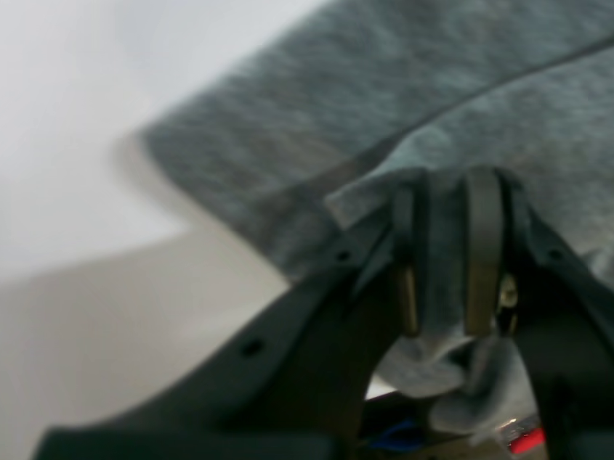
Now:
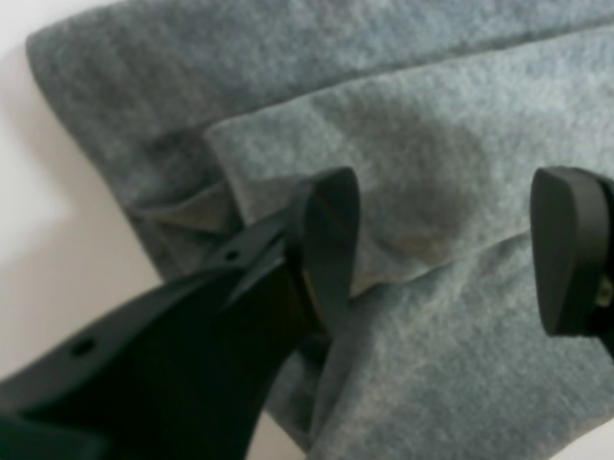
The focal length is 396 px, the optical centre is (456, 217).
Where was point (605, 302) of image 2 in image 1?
on the gripper
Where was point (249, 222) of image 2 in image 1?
moved
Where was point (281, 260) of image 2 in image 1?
on the gripper
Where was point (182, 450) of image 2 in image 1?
on the gripper
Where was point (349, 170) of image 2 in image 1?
moved
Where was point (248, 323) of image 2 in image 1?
on the gripper
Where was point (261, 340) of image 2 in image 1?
on the gripper
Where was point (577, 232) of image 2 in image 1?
on the gripper
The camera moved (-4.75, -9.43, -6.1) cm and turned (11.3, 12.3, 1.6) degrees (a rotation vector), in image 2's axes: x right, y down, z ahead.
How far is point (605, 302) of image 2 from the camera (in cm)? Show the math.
Same point in image 1: it moves with the camera, so can't triangulate
Depth: about 8.3 cm
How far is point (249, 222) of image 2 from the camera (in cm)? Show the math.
Same point in image 1: it moved, so can't triangulate
Depth: about 9.9 cm
